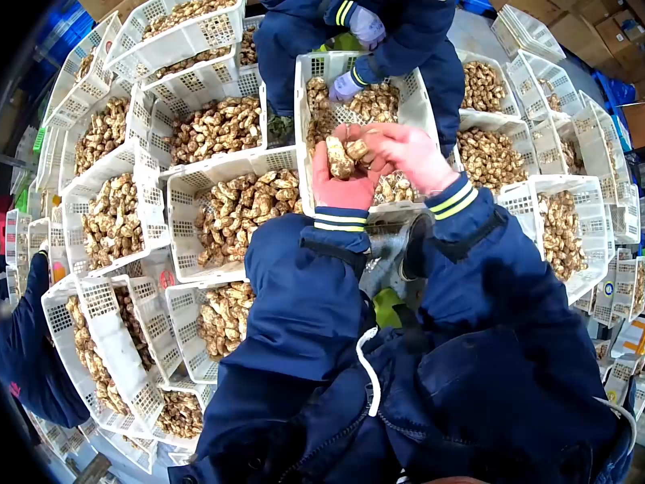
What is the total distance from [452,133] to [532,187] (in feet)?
1.17

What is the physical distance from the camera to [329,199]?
0.34 meters

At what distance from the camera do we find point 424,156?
0.27 m

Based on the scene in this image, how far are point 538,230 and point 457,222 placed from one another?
0.33 metres

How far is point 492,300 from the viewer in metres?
0.27

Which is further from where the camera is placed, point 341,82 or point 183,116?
point 183,116

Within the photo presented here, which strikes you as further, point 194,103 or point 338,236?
point 194,103

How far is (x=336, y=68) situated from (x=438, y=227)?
23.19 inches

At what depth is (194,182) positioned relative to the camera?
774mm

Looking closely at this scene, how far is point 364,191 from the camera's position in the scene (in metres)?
0.35

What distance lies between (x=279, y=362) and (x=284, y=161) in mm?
670

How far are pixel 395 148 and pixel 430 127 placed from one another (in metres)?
0.38

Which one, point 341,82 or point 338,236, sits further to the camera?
point 341,82

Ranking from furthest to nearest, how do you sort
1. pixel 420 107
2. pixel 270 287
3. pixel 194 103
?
1. pixel 194 103
2. pixel 420 107
3. pixel 270 287

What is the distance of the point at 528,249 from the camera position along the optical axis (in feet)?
0.77

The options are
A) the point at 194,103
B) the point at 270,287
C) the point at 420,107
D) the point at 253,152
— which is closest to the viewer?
the point at 270,287

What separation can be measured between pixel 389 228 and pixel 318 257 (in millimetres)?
624

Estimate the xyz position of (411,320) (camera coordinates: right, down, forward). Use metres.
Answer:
(0.153, 0.137, 0.398)

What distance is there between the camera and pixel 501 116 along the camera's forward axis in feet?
2.32

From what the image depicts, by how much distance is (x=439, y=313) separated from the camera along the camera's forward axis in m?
0.43

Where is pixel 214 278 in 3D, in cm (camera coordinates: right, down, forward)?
(-32.6, 10.8, 68.8)

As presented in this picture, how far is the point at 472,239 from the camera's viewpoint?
273 mm

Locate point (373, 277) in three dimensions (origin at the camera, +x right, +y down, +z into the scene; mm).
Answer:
(182, 128, 870)
